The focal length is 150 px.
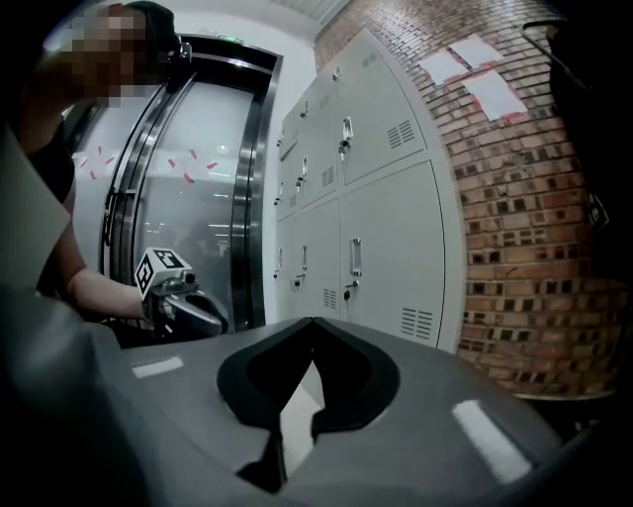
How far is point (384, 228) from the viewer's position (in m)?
0.359

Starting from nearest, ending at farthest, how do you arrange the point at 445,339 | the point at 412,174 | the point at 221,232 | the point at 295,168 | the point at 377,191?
the point at 445,339
the point at 412,174
the point at 377,191
the point at 295,168
the point at 221,232

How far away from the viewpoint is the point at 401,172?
1.040 feet

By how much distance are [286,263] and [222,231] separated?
539 millimetres

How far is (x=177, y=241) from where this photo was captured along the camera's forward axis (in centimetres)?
76.4

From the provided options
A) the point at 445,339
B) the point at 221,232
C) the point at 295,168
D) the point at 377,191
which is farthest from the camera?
the point at 221,232

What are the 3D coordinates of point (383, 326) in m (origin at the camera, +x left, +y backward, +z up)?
(-0.174, -0.350, -0.199)

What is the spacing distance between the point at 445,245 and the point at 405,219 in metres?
0.107

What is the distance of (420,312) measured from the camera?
0.278 metres

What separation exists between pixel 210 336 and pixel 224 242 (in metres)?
0.911

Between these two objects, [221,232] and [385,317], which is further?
[221,232]

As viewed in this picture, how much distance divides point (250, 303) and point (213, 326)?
2.631 feet

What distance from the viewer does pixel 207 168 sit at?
86.0cm

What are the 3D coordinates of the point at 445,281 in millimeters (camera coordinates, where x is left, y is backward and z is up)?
(-258, -242, -62)

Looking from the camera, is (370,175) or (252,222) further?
(252,222)

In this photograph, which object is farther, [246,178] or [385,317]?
[246,178]

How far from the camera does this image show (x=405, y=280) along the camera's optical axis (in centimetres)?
31.3

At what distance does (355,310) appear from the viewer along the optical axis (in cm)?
42.5

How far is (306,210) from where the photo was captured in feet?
2.147

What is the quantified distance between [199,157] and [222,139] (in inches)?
9.65

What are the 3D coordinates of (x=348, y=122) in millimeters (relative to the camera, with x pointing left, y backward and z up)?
(-118, -452, 480)

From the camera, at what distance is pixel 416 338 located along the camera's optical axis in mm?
277

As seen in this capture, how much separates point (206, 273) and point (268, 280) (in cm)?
43.9
